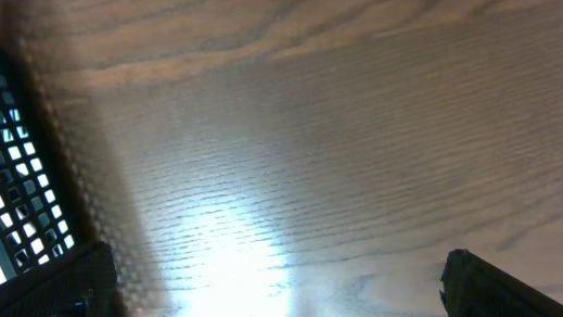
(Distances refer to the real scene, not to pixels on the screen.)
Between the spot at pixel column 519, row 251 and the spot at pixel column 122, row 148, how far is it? 32.0 centimeters
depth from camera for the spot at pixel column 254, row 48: 24.8 centimeters
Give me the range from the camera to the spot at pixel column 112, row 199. 27.6 centimeters
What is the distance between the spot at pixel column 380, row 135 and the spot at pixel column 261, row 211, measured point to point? 10.7 centimeters
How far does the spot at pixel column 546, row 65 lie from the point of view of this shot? 24.8 centimeters
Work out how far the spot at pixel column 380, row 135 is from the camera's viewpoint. 26.1 centimeters
